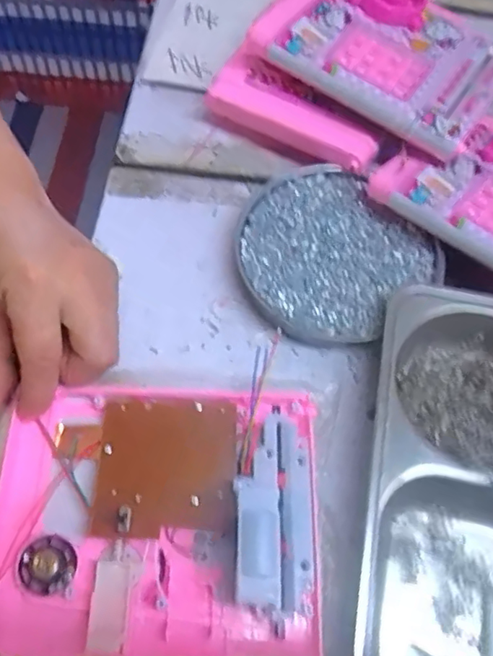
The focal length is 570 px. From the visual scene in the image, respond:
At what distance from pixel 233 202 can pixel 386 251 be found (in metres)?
0.116

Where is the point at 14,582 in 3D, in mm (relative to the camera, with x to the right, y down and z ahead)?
(-113, 124, 268)

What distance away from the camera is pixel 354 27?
41.5cm

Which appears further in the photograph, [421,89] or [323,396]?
[421,89]

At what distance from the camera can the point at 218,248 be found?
404mm

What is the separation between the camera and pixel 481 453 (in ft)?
1.059

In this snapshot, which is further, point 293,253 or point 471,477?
point 293,253

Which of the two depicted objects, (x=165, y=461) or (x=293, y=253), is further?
(x=293, y=253)

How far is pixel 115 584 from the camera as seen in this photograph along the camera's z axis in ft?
0.895

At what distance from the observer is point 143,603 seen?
0.890 ft

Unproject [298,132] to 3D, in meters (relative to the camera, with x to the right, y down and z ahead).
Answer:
(0.036, -0.138, 0.412)

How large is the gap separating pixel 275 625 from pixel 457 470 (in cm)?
13.1

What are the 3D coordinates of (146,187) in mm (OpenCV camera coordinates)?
(-76, -106, 432)

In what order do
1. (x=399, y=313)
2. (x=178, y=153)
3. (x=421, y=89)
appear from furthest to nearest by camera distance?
(x=178, y=153), (x=421, y=89), (x=399, y=313)

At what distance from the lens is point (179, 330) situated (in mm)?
379

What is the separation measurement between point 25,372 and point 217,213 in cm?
19.4

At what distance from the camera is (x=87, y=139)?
1.445 m

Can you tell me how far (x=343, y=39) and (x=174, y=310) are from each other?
0.221 meters

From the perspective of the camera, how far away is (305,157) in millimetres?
423

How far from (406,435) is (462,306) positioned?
0.093 metres

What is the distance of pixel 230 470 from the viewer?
0.300m

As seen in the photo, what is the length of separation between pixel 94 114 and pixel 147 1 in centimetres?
33.9

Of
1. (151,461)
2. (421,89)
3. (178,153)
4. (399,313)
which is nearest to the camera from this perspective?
(151,461)
